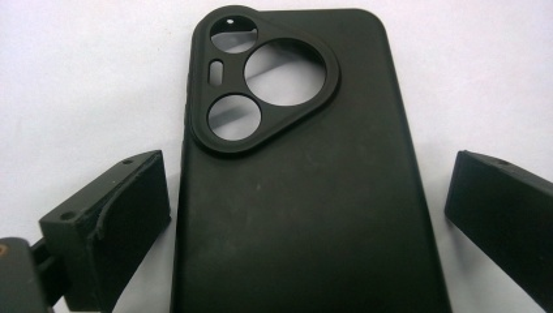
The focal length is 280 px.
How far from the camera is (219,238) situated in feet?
0.27

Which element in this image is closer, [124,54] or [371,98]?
[371,98]

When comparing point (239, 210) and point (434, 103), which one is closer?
point (239, 210)

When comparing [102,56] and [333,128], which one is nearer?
[333,128]

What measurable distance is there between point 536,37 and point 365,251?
0.408 feet

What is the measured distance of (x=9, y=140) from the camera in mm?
105

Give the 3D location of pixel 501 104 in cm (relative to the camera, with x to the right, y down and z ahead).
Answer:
(8.8, -2.0, 11.0)

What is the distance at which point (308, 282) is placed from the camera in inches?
3.12

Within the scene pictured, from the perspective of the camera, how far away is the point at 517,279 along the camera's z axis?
0.07 metres

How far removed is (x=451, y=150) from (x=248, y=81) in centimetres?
8.2

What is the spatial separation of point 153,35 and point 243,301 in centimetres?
11.3

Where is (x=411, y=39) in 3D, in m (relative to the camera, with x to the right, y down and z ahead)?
(0.059, -0.051, 0.122)

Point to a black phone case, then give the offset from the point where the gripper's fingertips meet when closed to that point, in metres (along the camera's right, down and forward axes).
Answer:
(300,196), offset (-0.002, 0.010, -0.024)

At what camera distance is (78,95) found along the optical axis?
112mm

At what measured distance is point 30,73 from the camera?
4.59 inches

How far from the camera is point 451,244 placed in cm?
9.0

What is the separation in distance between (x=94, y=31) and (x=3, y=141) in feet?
0.19

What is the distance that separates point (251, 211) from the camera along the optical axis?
0.09 m
